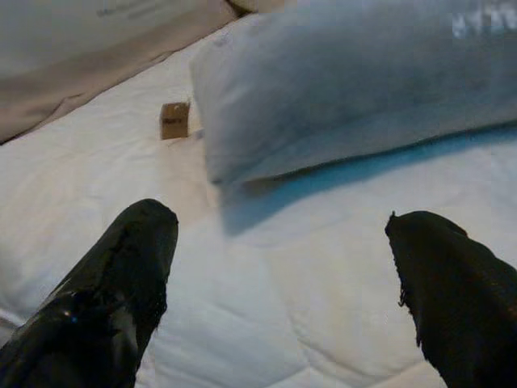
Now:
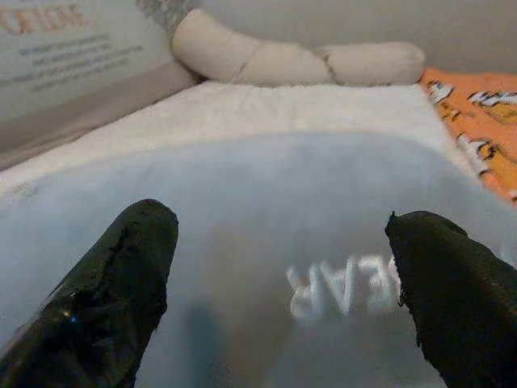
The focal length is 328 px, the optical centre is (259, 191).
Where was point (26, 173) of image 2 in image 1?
[139, 79]
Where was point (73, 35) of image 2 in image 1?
out of view
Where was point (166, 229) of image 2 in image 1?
on the gripper
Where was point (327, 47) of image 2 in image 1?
out of view
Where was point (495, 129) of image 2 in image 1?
out of view
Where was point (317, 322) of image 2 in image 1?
[457, 22]
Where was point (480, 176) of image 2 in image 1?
out of view
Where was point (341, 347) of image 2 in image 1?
[469, 34]
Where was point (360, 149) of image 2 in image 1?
out of view
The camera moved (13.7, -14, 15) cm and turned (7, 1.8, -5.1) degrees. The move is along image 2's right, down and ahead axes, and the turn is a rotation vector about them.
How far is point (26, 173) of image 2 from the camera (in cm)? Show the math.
In image 1: (139, 79)
Lens distortion: small
Without the rotation = (139, 79) rotated by (-7, -1.8, 5.1) degrees = (140, 111)
Parallax in x = 140 − 26 = 114 px
Pixels from centre = 140 − 259 = -119 px
Depth = (focal length × move right − pixels from centre × move ahead) ÷ parallax = (328 × 13.7 − (-119) × 15) ÷ 114 = (4493.6 − (-1785)) ÷ 114 = 6278.6 ÷ 114 = 55.1 cm
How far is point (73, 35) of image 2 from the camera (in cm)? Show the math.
In image 1: out of view, so can't triangulate
Depth ≈ 67.5 cm
